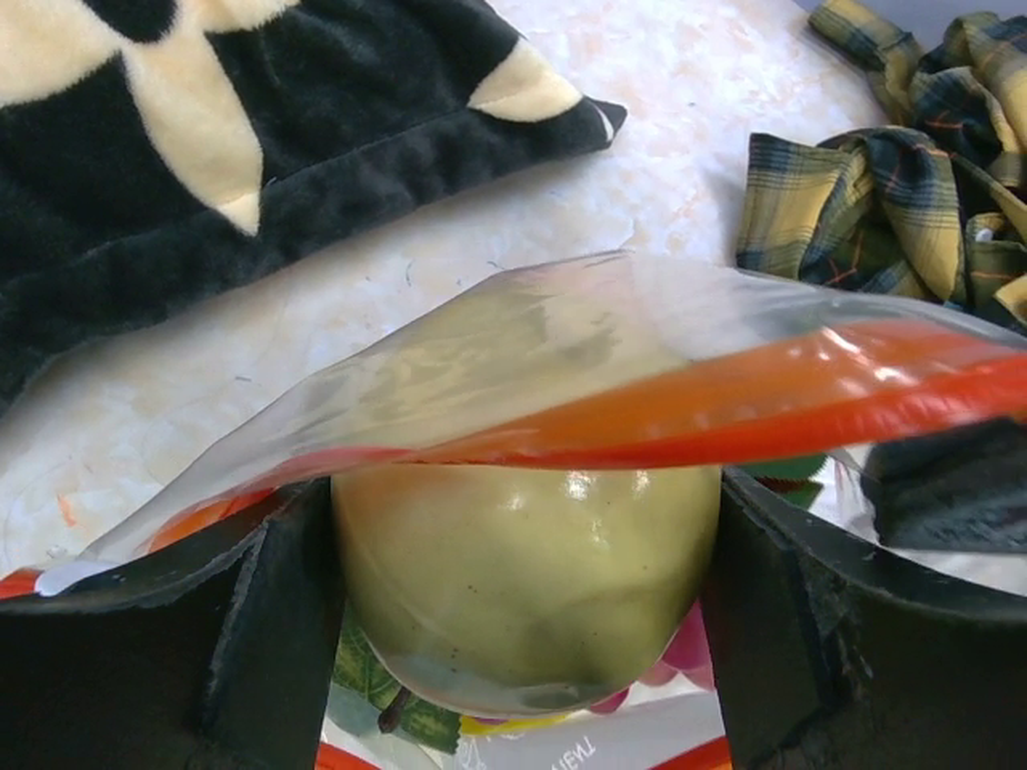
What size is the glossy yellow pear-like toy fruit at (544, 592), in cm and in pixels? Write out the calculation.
Actual span ≈ 6.3 cm
Opposite edges: (348, 591), (696, 593)
Apparent span = √((696 - 348)² + (593 - 591)²) = 348 px
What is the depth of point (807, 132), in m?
0.46
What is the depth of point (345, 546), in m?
0.11
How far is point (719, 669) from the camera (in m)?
0.12
